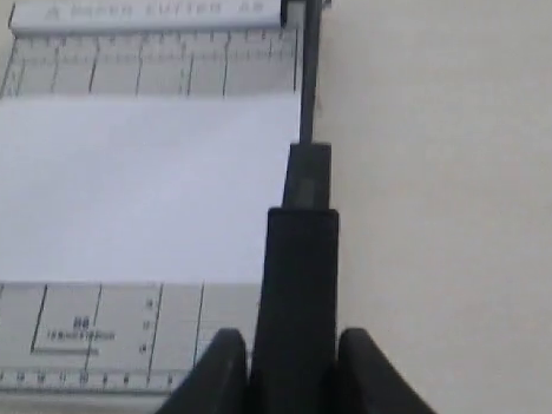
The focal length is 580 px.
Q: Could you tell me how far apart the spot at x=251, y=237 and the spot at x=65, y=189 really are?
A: Around 10.4 centimetres
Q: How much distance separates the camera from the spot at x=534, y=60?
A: Around 34.7 centimetres
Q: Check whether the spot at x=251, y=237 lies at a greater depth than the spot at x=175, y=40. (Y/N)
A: N
